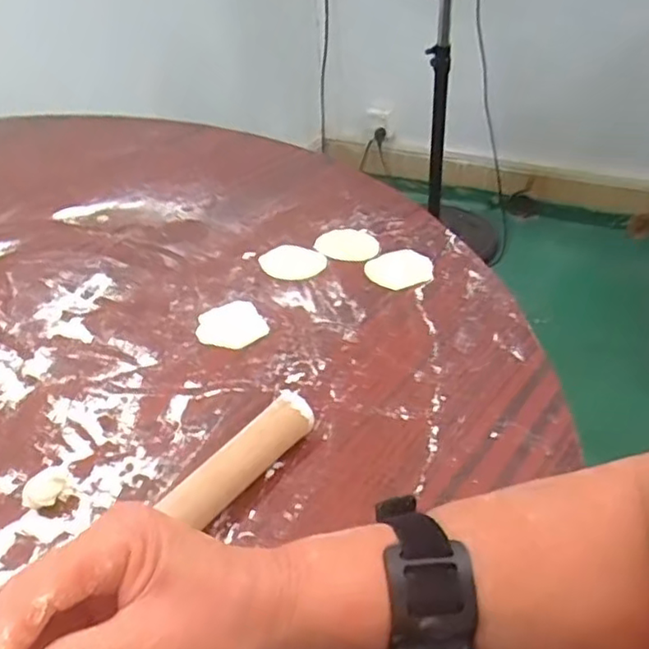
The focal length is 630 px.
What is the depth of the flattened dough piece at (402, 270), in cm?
57.2
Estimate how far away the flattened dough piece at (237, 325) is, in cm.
50.2
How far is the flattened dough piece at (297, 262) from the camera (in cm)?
58.1
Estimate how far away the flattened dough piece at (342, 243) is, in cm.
60.2
